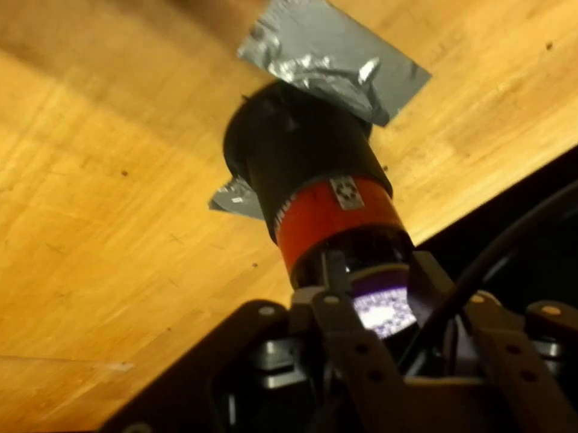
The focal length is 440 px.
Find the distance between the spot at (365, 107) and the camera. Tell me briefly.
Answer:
Approximately 30.2 centimetres.
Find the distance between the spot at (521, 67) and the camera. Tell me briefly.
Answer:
Approximately 31.8 centimetres.
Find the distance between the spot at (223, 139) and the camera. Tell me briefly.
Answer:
Approximately 29.3 centimetres.
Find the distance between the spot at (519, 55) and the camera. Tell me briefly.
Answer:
Approximately 30.8 centimetres.
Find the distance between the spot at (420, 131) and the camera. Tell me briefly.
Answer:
Approximately 34.3 centimetres.
